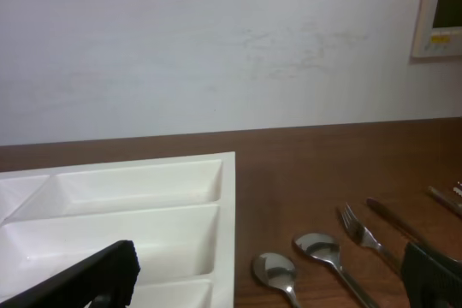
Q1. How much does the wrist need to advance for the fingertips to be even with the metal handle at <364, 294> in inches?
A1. roughly 4.4 in

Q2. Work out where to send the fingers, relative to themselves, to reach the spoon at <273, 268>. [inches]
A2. right 0.3 in; down 6.4 in; forward 5.7 in

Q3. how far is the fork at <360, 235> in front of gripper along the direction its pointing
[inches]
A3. roughly 7.3 in

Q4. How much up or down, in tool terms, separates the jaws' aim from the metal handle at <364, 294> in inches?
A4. down 6.4 in

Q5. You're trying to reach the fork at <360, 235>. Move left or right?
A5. right

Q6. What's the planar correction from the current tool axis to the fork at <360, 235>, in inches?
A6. right 4.3 in; down 6.0 in

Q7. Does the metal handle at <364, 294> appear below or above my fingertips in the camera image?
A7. below

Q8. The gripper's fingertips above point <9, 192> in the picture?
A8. no

